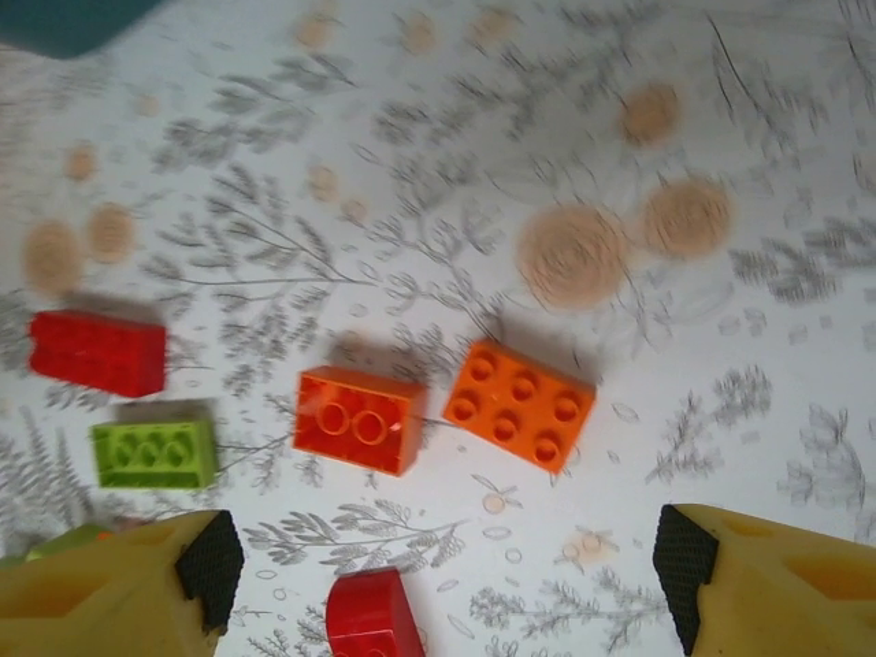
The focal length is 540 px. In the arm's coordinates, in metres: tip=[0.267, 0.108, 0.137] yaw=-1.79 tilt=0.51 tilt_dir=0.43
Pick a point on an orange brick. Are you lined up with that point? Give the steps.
Orange brick: at (515, 403)
Going straight down, the gripper lands at: (536, 418)
Error right in the image ≈ -0.007 m
Error up in the image ≈ 0.006 m
Image right, in the arm's axes = (cos(yaw), sin(yaw)) = (cos(-1.79), sin(-1.79)) = (-0.217, -0.976)
Image up, in the arm's axes = (-sin(yaw), cos(yaw)) = (0.976, -0.217)
Move = error right × image right + error up × image up = -0.007 × (-0.217, -0.976) + 0.006 × (0.976, -0.217) = (0.007, 0.006) m
Target = tip + move = (0.267, 0.108) + (0.007, 0.006) = (0.274, 0.114) m
Length of the move = √(0.007² + 0.006²) = 0.009 m
Lined up (within 0.02 m)? 0.009 < 0.02, so yes
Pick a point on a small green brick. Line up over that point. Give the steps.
Small green brick: at (171, 455)
Going straight down, the gripper lands at: (536, 418)
Error right in the image ≈ -0.173 m
Error up in the image ≈ -0.028 m
Image right, in the arm's axes = (cos(yaw), sin(yaw)) = (cos(-1.79), sin(-1.79)) = (-0.217, -0.976)
Image up, in the arm's axes = (-sin(yaw), cos(yaw)) = (0.976, -0.217)
Move = error right × image right + error up × image up = -0.173 × (-0.217, -0.976) + (-0.028) × (0.976, -0.217) = (0.010, 0.175) m
Target = tip + move = (0.267, 0.108) + (0.010, 0.175) = (0.277, 0.283) m
Length of the move = √(0.010² + 0.175²) = 0.175 m
Lined up already (within 0.02 m)? 0.175 ≥ 0.02, so no
